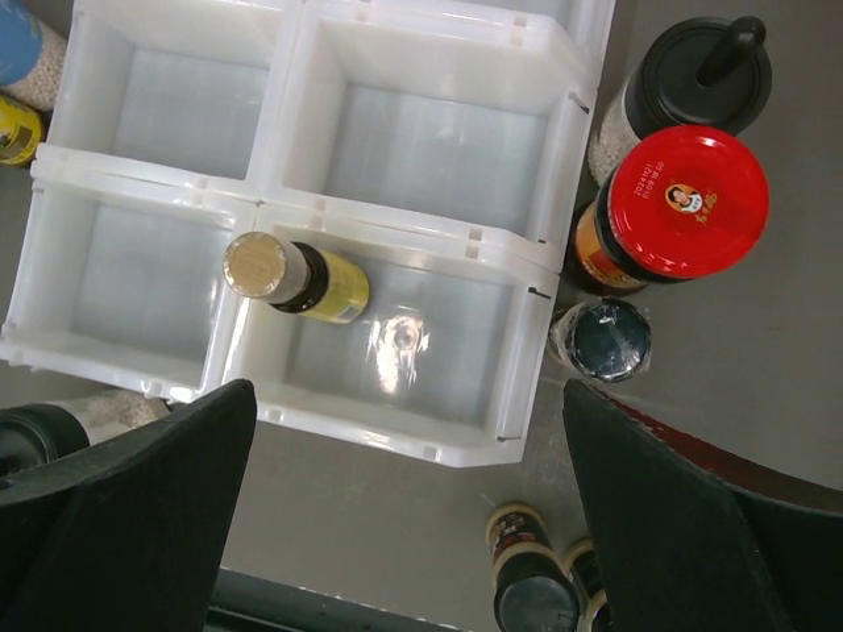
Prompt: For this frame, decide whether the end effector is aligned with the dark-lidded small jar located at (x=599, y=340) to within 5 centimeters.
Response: no

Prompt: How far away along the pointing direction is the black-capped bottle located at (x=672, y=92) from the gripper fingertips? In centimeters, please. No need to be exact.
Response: around 16 centimeters

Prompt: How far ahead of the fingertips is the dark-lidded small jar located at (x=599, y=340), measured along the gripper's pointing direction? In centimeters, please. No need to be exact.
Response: around 7 centimeters

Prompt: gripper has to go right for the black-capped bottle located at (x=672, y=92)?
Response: yes

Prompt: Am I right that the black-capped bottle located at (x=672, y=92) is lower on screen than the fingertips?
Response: no

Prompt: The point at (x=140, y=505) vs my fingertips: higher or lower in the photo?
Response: lower

